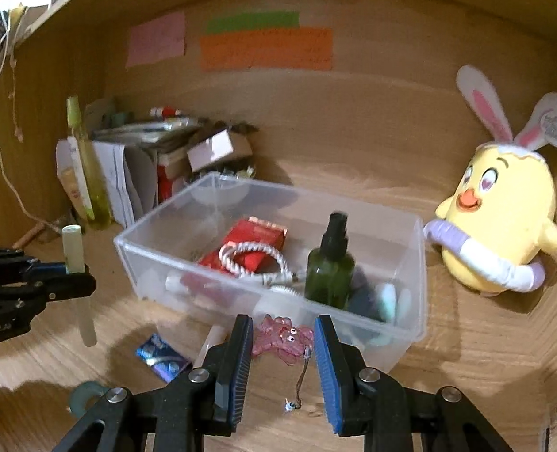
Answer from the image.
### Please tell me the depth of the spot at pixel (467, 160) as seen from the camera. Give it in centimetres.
31.4 centimetres.

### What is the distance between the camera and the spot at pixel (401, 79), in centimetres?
I'd estimate 30.1 centimetres.

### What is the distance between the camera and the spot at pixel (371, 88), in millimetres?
323 millimetres from the camera.

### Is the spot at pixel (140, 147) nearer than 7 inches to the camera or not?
No.

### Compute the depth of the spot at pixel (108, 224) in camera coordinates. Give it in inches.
Close to 15.3 inches.

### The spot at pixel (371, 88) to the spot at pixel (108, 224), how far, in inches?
The distance is about 17.6 inches.

